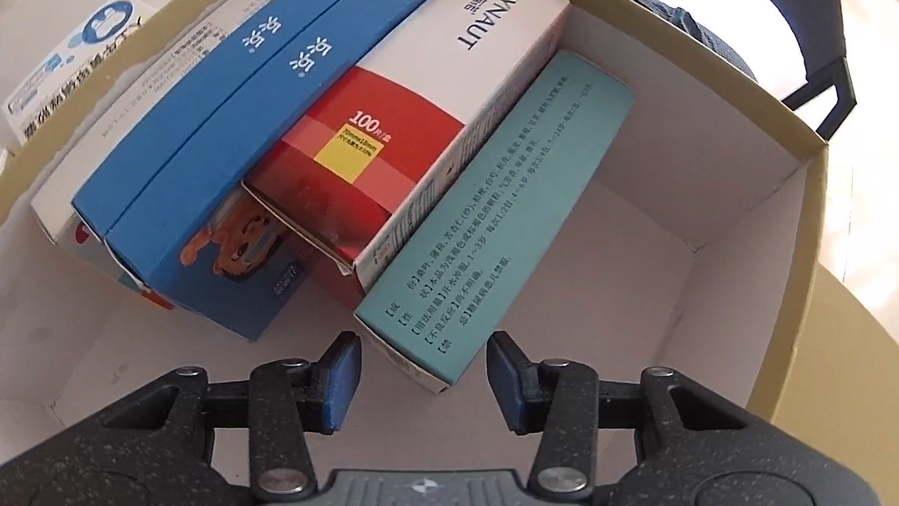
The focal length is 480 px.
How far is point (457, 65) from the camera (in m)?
0.15
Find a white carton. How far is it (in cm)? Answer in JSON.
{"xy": [51, 205], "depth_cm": 13.5}
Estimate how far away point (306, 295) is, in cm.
22.7
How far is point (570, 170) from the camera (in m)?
0.17
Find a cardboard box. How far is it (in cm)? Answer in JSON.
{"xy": [375, 153], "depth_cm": 13.7}
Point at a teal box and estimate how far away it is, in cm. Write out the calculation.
Location: (452, 282)
Endpoints: (455, 182), (545, 251)
Size in the image = √((545 - 455)² + (251 - 182)²) = 113 px
Real size ≈ 3.9 cm
Distance = focal length × real size / size in the image = 480 × 3.9 / 113 = 16.6 cm
